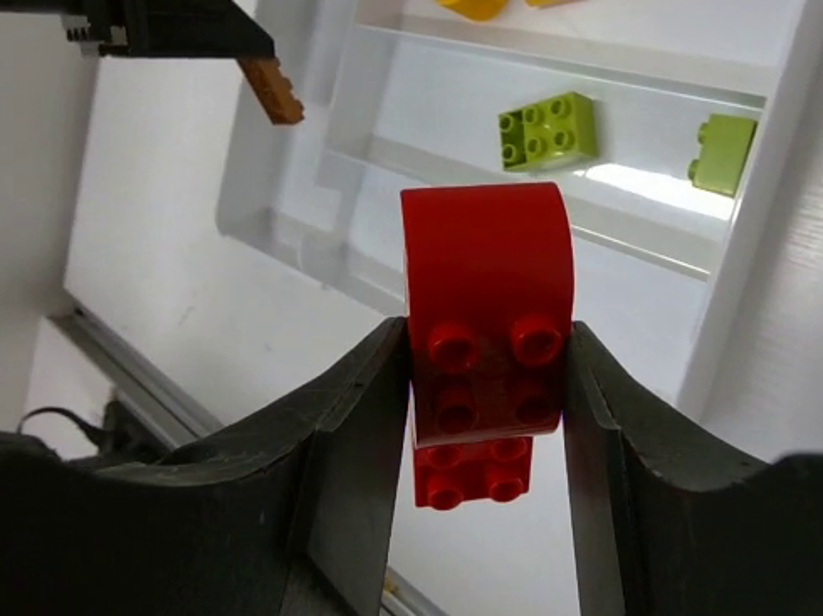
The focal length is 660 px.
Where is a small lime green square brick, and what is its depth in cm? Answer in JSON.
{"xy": [726, 136], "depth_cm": 26.8}
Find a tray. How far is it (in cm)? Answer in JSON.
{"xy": [405, 83], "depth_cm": 42.0}
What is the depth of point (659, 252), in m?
0.315
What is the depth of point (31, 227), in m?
0.716
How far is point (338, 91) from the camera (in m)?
0.408
